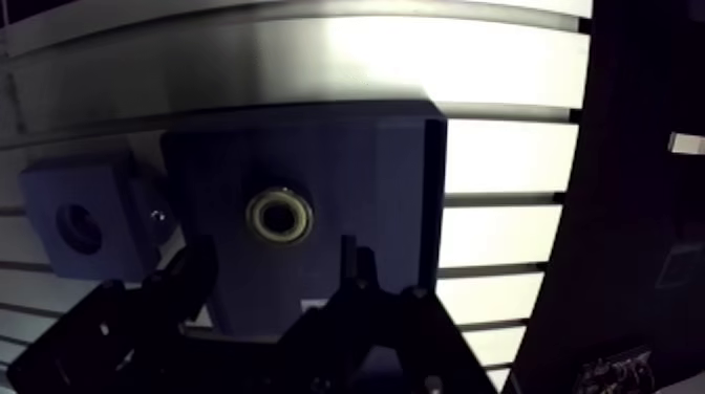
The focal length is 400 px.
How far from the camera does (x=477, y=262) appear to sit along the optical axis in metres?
0.233

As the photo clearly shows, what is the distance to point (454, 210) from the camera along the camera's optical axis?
216 millimetres

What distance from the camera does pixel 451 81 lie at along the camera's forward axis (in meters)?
0.181

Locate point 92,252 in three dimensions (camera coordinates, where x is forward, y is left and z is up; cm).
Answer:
(20.1, 15.0, -2.6)

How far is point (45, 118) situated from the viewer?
0.184 m

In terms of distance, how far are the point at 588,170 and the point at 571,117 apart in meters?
1.252

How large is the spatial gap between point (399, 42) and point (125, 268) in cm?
19.0

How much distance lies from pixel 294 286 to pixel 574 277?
5.162ft

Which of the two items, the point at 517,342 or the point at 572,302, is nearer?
the point at 517,342

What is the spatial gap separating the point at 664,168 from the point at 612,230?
0.342m

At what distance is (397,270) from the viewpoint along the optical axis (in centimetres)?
22.6

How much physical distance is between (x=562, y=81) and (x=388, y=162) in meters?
0.102

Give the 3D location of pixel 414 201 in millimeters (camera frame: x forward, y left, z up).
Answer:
(205, -34, 3)

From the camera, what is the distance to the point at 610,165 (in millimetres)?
1215

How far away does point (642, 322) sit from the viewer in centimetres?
163.2

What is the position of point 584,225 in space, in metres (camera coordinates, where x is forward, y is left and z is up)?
(1.333, -0.896, -0.068)

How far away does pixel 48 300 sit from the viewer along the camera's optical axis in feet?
0.834

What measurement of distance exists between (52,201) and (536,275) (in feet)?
0.983

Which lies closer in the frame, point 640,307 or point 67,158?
point 67,158

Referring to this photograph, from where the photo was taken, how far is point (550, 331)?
1.602 m

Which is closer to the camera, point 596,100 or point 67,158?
point 67,158

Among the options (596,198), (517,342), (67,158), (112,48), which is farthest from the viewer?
(596,198)

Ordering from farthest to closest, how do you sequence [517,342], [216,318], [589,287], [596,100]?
[589,287]
[596,100]
[517,342]
[216,318]
